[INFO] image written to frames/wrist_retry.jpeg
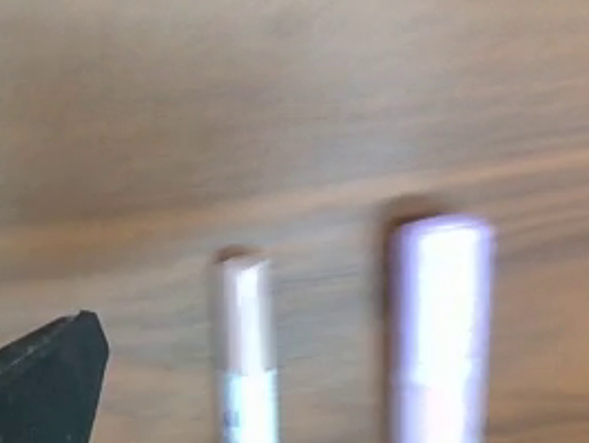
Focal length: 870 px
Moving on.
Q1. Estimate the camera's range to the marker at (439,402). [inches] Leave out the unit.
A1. 9.7

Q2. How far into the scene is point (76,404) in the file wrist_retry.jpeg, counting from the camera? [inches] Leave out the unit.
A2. 5.5

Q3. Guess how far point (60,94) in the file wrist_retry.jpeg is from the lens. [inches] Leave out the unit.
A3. 8.5

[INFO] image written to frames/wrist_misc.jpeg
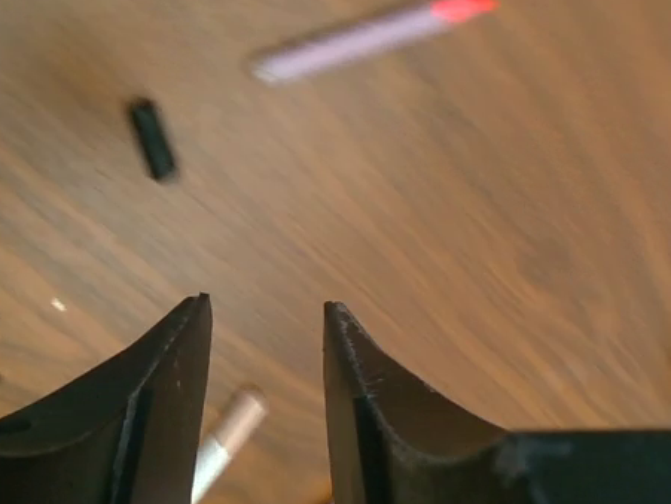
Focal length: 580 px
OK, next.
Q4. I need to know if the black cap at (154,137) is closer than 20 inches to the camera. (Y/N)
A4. Y

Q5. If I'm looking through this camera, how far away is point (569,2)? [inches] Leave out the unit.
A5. 10.6

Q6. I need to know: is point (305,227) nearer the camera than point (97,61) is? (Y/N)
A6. N

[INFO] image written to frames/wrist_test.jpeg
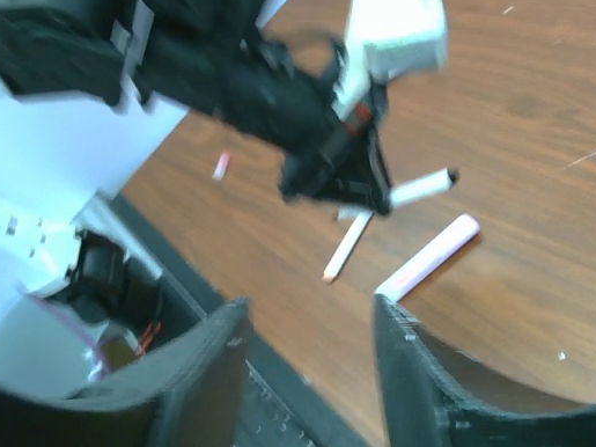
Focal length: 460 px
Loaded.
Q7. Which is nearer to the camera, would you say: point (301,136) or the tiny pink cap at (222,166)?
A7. point (301,136)

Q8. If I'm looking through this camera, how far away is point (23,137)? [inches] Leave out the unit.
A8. 26.9

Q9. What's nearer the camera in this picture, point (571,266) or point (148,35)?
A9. point (148,35)

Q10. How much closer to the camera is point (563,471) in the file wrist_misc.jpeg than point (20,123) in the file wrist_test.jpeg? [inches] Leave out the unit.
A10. 25.1

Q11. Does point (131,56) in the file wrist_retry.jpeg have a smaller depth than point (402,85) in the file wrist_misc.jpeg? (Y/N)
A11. Y

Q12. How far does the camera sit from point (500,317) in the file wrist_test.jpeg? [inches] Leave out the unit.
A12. 15.3

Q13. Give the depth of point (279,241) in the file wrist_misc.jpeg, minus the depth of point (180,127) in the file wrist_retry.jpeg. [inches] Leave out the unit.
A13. 1.6

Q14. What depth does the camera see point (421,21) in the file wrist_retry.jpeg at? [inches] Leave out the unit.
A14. 9.2

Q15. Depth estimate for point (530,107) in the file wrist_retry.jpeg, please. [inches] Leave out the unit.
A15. 9.8

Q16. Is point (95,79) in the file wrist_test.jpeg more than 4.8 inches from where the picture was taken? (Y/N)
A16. Y

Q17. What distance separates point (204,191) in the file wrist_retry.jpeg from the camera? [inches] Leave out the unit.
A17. 9.0

